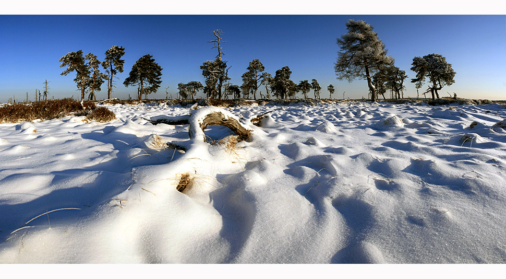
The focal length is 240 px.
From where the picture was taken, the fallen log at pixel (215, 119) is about 3.63 m away.
